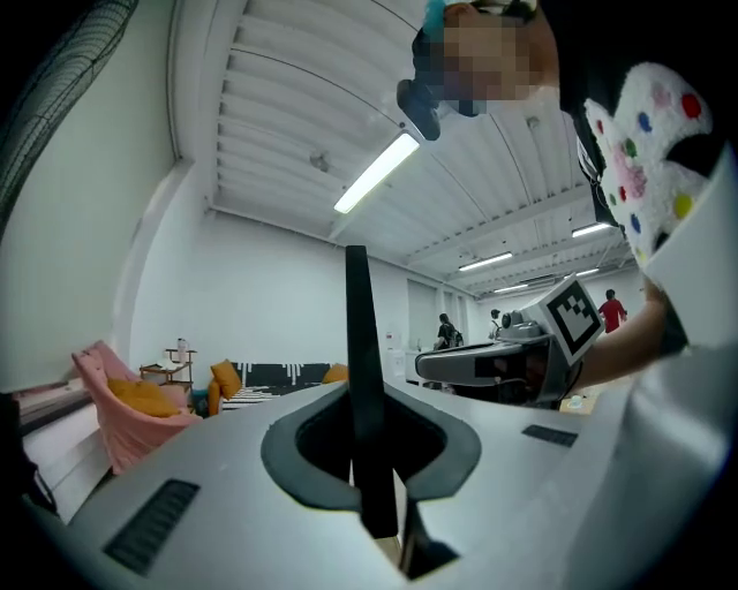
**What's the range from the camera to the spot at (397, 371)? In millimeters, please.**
2777 millimeters

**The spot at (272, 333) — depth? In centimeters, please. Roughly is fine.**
218 centimeters

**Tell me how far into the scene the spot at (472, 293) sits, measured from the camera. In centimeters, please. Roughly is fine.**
490 centimeters

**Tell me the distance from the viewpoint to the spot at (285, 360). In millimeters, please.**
2200 millimeters

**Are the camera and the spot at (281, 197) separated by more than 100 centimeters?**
yes

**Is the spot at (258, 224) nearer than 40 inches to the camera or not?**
no

